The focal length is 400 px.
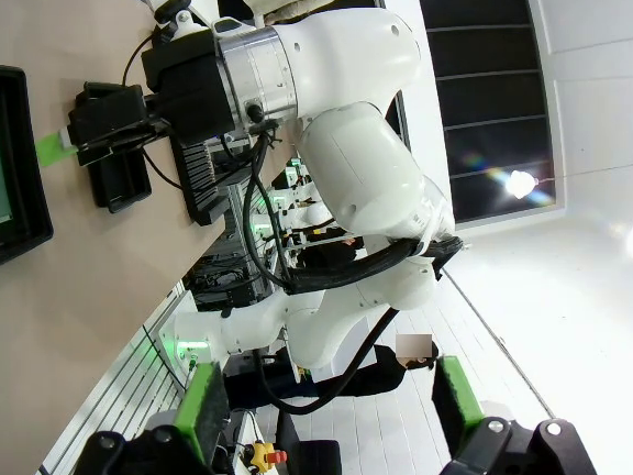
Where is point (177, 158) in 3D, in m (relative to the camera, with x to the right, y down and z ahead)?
(-0.309, -0.174, 0.833)

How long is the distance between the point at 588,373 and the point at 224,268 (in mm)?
2911

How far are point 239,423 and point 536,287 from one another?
379.6cm

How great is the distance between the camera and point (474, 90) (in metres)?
4.861

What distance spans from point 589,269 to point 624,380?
5.803 ft

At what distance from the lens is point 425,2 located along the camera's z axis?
14.768 ft

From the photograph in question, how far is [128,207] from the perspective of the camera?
1.965ft

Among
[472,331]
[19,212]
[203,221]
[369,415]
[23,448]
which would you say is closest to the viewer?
[23,448]

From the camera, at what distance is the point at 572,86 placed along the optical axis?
13.774 feet

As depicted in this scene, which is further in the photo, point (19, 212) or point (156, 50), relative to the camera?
point (19, 212)

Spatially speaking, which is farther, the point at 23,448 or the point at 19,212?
the point at 19,212

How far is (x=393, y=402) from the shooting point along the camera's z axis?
307.7 centimetres

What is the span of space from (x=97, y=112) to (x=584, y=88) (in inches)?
213.79

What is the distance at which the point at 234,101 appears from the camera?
30.1 cm

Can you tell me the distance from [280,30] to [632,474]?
295.7 cm

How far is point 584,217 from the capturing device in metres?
4.630

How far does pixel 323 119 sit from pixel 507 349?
11.580 ft

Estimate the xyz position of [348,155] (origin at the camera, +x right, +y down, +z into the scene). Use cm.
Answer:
(2.6, -6.7, 31.9)

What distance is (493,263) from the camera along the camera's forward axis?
4.608 metres

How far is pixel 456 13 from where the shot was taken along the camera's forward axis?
4.529 metres

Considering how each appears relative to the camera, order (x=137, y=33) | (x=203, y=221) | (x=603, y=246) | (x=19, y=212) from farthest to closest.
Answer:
(x=603, y=246) → (x=203, y=221) → (x=137, y=33) → (x=19, y=212)

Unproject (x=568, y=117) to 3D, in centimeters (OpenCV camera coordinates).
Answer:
(341.2, -165.4, 446.1)

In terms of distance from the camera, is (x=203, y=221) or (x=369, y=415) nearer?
(x=203, y=221)
